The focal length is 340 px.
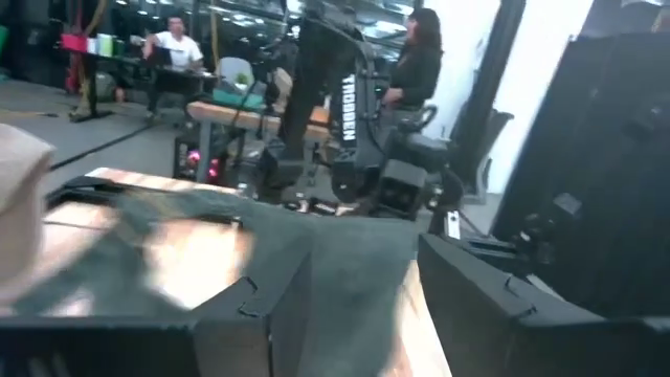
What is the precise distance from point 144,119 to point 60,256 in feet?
14.45

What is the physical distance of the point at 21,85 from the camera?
4281 millimetres

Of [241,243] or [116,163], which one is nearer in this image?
[241,243]

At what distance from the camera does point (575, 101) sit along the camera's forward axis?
231.2cm

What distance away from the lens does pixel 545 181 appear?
242.3cm

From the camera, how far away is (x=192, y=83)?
3.93 m

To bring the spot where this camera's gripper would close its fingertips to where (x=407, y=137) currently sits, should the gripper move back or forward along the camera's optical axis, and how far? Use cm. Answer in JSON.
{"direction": "forward", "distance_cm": 33.3}

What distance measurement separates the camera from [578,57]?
2.38 metres

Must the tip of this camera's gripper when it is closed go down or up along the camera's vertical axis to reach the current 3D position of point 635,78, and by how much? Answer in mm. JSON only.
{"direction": "up", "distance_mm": 661}

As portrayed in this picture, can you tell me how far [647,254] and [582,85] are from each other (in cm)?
135.3

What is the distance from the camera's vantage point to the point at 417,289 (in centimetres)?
58.7

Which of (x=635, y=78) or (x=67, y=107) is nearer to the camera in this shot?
(x=635, y=78)

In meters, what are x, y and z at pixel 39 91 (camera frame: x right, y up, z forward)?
(-3.777, 1.268, 4.252)

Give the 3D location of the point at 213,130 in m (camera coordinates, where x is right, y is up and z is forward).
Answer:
(-0.699, 0.345, 1.905)

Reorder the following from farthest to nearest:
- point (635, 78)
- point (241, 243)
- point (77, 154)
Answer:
point (77, 154) → point (635, 78) → point (241, 243)

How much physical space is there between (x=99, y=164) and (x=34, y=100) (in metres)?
2.11

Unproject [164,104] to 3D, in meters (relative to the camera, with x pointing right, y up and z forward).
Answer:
(-2.170, 1.101, 4.244)

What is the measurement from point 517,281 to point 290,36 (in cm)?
50.5

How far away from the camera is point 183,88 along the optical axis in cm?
399.3

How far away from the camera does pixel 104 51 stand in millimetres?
3638

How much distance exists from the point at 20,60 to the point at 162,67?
2.02 meters

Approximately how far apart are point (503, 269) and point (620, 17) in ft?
12.38

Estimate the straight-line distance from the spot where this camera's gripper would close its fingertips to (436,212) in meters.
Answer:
0.63

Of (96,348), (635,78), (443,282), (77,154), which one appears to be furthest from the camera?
(77,154)

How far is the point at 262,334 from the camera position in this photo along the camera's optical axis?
0.06 m

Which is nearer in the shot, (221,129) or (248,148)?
(221,129)

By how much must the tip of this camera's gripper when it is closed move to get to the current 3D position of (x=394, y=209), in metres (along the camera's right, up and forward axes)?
(0.056, -0.002, 0.284)
